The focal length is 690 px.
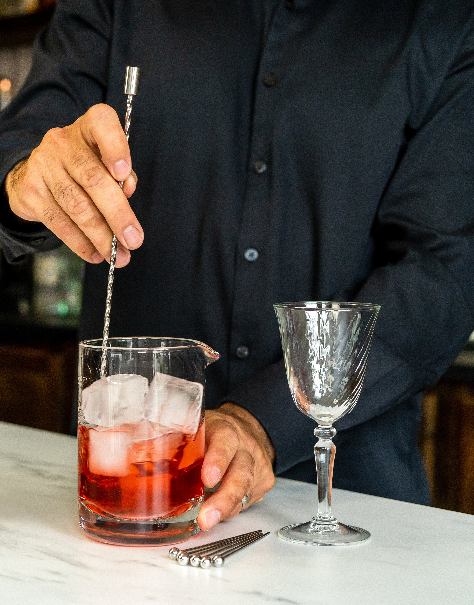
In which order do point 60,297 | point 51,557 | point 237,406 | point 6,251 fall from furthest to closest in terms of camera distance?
point 60,297 → point 6,251 → point 237,406 → point 51,557

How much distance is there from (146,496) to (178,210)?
0.68 m

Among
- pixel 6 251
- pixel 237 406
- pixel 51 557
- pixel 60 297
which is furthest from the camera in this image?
pixel 60 297

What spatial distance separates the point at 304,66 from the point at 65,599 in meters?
0.92

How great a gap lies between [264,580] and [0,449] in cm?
58

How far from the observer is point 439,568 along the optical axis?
0.61 meters

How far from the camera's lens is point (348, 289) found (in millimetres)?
1185

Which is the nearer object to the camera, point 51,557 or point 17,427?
point 51,557

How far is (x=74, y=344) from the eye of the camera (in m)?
2.65

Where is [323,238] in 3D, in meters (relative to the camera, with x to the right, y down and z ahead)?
(0.15, -0.11, 1.16)

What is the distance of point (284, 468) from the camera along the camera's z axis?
0.91m

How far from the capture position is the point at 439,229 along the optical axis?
111cm

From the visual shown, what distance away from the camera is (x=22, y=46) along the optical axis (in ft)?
10.6

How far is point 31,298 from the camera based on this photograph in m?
3.28

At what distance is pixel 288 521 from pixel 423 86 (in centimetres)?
77

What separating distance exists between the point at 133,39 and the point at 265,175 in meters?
0.36

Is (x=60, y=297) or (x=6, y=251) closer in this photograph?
(x=6, y=251)

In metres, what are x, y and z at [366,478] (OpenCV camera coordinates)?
(0.22, 0.29, 1.14)

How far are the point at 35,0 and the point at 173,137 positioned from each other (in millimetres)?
2355

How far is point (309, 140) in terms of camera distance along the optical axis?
115 cm

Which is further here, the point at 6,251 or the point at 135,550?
the point at 6,251

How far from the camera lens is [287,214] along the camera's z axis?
46.3 inches

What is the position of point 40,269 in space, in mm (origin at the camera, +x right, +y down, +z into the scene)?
(-913, -153, 3193)
